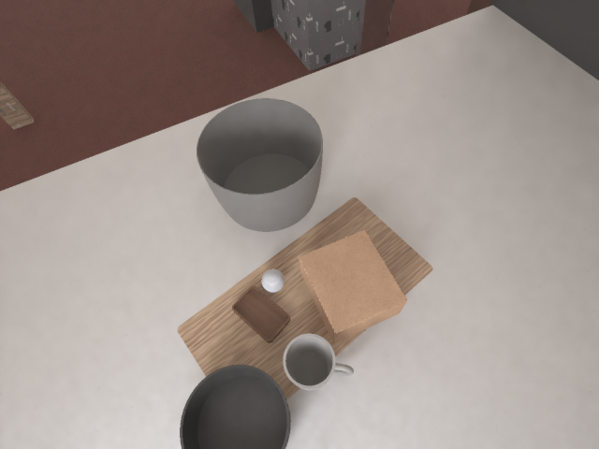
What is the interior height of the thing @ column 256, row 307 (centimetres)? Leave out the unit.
1
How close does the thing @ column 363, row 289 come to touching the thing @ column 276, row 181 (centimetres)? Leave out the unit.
9
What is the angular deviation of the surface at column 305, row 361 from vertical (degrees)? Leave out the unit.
90
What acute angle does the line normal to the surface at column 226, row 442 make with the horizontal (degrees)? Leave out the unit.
90
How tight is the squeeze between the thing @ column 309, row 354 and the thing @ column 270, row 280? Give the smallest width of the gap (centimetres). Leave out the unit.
11
